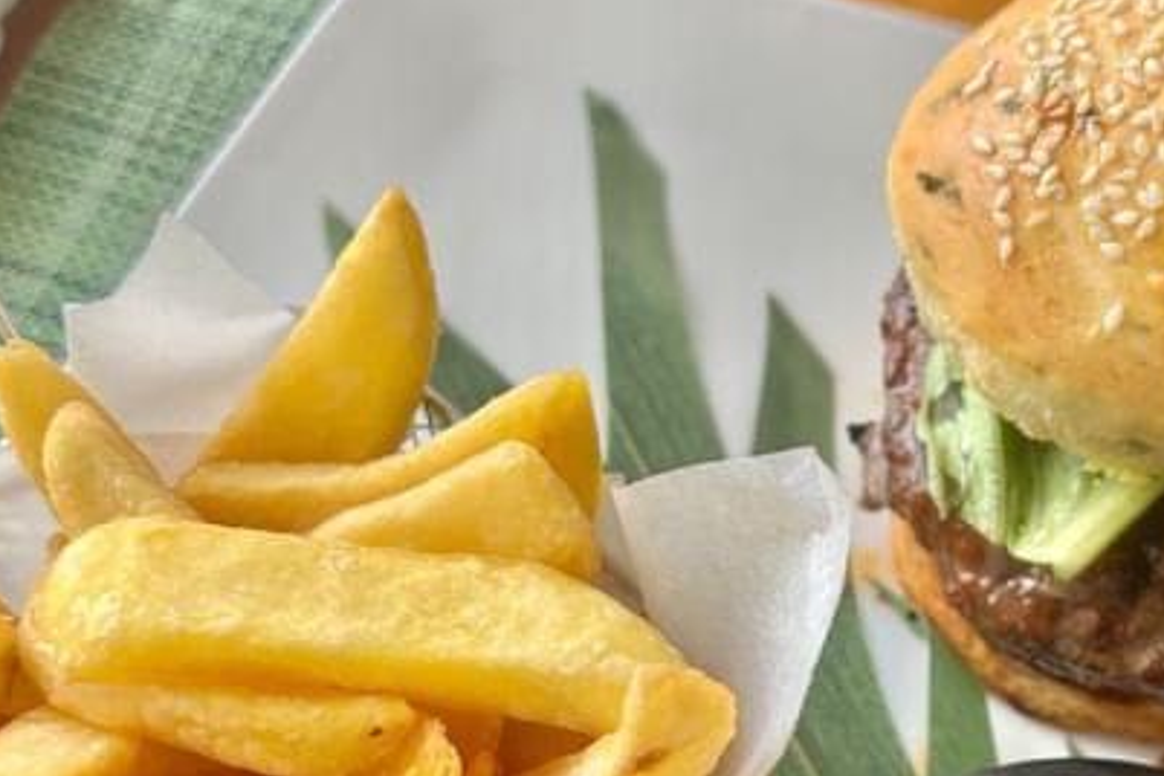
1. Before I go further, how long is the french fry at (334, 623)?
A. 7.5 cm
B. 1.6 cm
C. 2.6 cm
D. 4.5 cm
A
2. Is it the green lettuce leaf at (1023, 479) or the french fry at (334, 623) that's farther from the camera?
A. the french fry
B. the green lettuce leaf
B
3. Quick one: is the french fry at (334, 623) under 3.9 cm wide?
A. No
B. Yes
B
